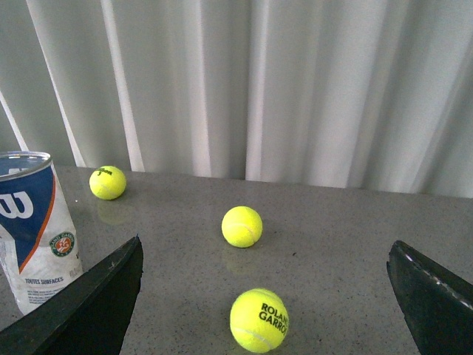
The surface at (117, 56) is 265mm above the tabletop.
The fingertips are 273mm off the tabletop.
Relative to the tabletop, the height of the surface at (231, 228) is 46mm.
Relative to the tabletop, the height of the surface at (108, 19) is 328mm.
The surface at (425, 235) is 0mm above the tabletop.
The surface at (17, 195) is 198mm above the tabletop.
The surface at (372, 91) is 214mm above the tabletop.
